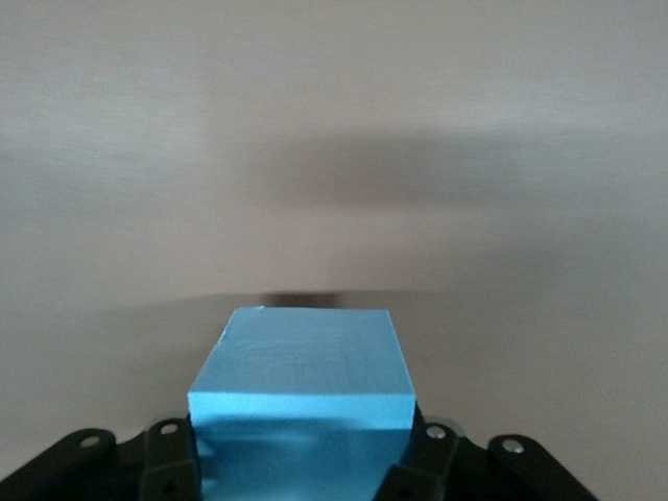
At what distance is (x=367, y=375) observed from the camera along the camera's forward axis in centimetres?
12.1

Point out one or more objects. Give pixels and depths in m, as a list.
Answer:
- blue block (304,360): 0.127 m

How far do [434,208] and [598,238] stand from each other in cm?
8.4

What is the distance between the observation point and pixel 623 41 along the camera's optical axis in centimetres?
17.4

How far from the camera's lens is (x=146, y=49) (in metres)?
0.158

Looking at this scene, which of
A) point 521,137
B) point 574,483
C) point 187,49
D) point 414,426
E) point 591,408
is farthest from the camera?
point 591,408

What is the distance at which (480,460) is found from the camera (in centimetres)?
10.9

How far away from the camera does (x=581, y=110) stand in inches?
7.05

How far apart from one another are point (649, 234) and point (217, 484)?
217 mm

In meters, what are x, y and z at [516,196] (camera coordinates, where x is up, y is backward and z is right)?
(0.027, -0.185, 0.082)

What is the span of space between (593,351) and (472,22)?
0.170 metres

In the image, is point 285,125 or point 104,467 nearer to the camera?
point 104,467

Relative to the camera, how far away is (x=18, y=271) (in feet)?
0.564

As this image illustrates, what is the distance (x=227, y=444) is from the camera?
4.40 inches

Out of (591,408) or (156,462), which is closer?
(156,462)

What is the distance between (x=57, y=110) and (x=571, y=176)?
222 mm

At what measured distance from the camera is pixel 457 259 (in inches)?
7.45

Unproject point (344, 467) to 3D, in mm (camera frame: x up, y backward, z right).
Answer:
(-61, -116, 2)
